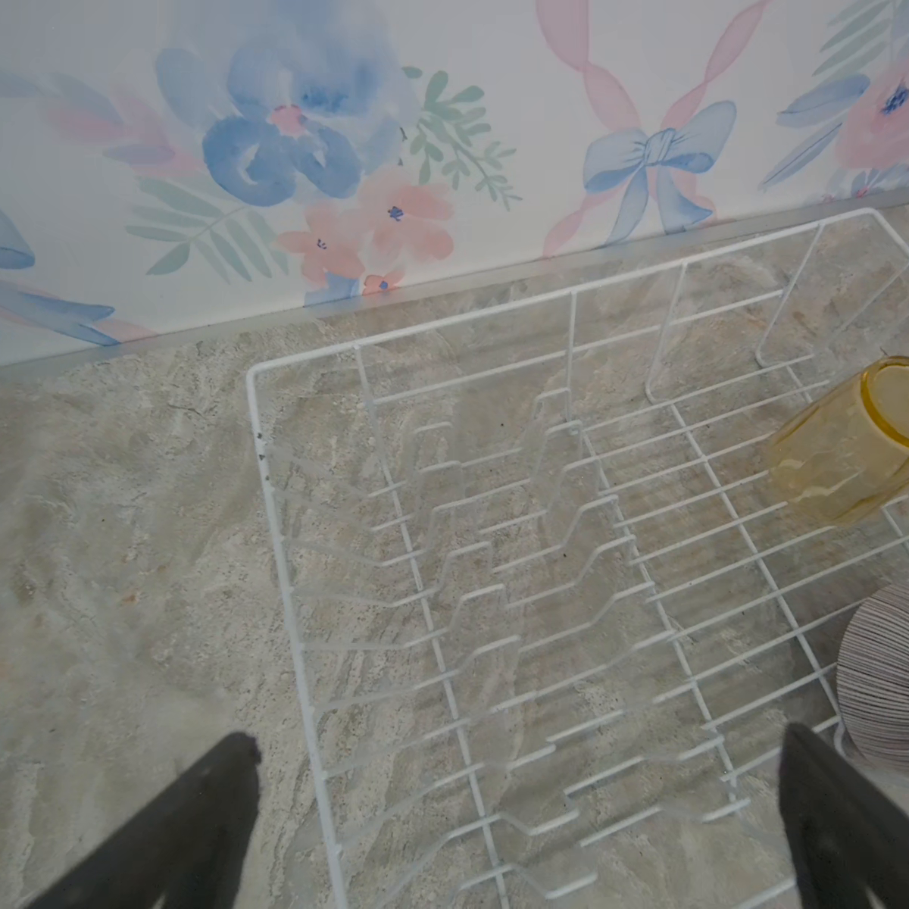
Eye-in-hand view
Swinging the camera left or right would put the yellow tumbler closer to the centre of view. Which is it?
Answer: Right.
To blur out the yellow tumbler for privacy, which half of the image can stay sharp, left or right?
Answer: Left.
